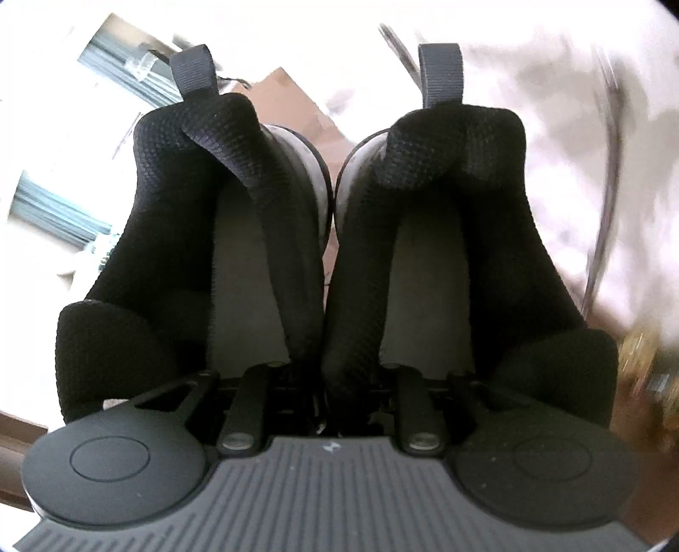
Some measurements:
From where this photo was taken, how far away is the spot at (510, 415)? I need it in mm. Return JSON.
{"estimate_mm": 62}

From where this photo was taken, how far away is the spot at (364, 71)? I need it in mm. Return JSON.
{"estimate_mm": 745}

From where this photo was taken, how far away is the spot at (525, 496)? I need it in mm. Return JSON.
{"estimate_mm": 38}

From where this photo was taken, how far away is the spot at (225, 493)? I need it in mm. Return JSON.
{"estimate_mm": 43}

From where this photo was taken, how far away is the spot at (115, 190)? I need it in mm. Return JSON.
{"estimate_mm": 3774}

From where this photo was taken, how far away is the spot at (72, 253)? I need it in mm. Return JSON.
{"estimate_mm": 3442}

